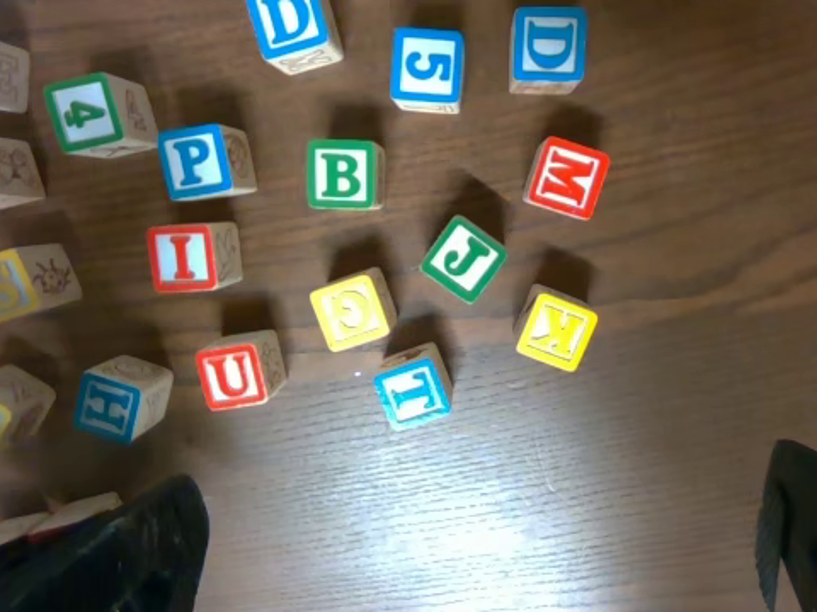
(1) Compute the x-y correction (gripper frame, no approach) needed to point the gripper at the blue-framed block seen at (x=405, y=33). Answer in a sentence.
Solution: In the gripper's own frame, pointing the fingers straight at the blue-framed block seen at (x=405, y=33) calls for a shift of 2.7 centimetres left and 7.9 centimetres up.
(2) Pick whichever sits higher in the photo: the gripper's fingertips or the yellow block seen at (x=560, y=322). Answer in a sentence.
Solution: The yellow block seen at (x=560, y=322) is higher in the photo.
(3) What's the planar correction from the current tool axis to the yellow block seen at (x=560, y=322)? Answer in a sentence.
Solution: The sideways and vertical offset from the gripper's axis to the yellow block seen at (x=560, y=322) is 4.3 centimetres right and 4.3 centimetres down.
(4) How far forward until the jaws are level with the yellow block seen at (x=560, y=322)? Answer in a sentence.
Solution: The remaining forward travel before the fingers are even with the yellow block seen at (x=560, y=322) is 15.8 centimetres.
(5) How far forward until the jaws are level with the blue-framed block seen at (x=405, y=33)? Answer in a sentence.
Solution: The remaining forward travel before the fingers are even with the blue-framed block seen at (x=405, y=33) is 19.0 centimetres.
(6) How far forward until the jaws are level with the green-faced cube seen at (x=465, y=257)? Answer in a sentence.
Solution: The remaining forward travel before the fingers are even with the green-faced cube seen at (x=465, y=257) is 16.6 centimetres.
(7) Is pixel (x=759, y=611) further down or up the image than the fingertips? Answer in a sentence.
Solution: Pixel (x=759, y=611) is further down in the image.
